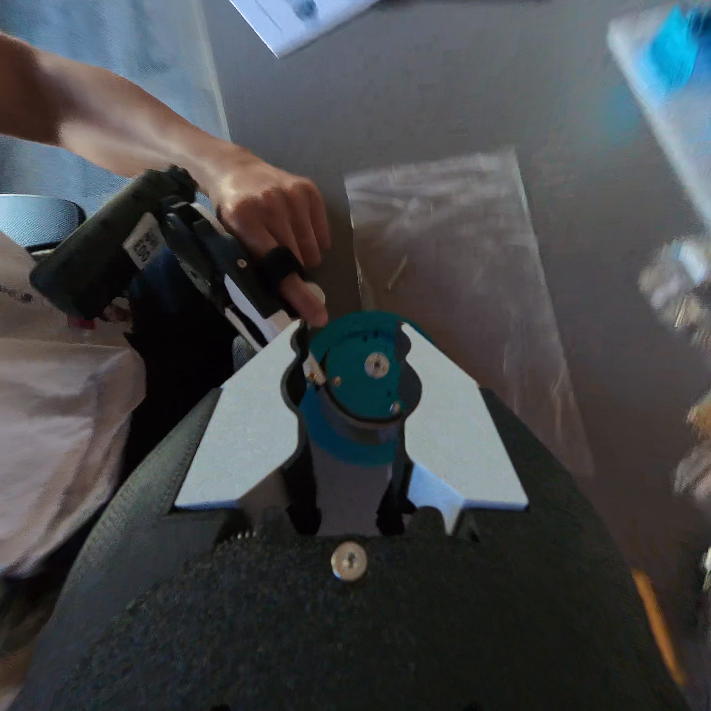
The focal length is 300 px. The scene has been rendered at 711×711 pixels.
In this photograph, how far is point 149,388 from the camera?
0.296 m

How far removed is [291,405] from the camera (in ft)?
0.292

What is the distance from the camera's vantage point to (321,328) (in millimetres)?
244

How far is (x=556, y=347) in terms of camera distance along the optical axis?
0.884 ft

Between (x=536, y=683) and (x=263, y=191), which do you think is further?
(x=263, y=191)

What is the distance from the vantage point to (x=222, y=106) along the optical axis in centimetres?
31.7

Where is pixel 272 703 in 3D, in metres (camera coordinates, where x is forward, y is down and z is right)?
(0.037, 0.043, -0.010)

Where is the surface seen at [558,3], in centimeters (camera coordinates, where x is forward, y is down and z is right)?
(33.8, -39.8, 23.0)

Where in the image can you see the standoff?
[316,377]

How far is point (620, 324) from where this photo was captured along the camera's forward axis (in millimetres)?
273

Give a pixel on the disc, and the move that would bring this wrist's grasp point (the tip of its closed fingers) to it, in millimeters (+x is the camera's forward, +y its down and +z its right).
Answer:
[357,384], offset (76, 38, 3)

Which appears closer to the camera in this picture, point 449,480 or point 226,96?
point 449,480

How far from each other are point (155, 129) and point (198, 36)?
5.453 feet

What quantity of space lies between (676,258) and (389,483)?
1.111 feet

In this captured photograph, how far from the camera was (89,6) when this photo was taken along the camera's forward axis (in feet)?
4.294

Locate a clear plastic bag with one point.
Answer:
(461, 269)

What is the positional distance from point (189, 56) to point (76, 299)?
5.697ft

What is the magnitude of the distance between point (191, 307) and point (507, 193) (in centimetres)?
36.8

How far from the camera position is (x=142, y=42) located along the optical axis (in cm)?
127.7

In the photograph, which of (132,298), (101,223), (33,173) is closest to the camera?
(101,223)
